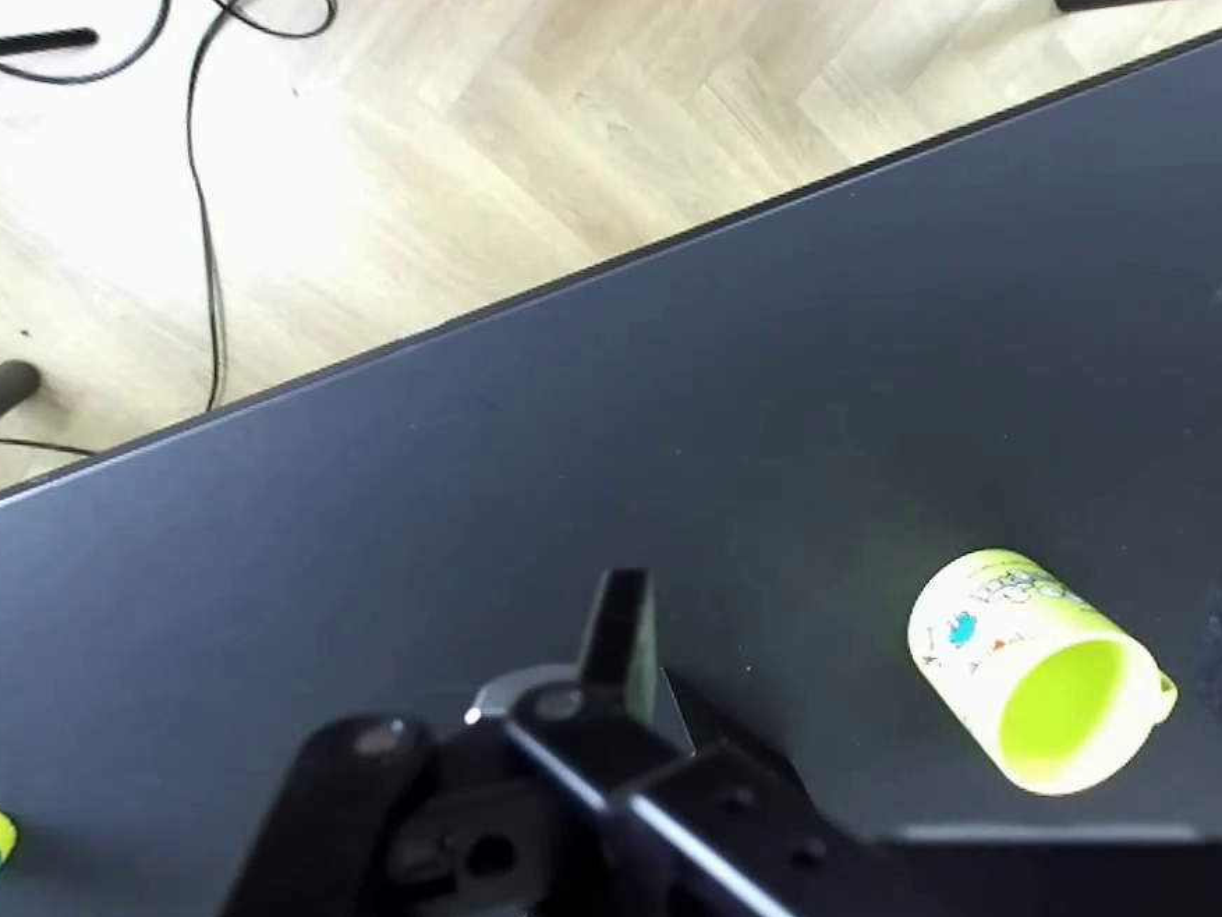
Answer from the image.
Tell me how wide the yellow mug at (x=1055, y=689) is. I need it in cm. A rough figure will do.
8 cm.
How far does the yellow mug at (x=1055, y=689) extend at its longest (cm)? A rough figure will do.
13 cm.
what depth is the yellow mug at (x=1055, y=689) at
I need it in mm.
510 mm.
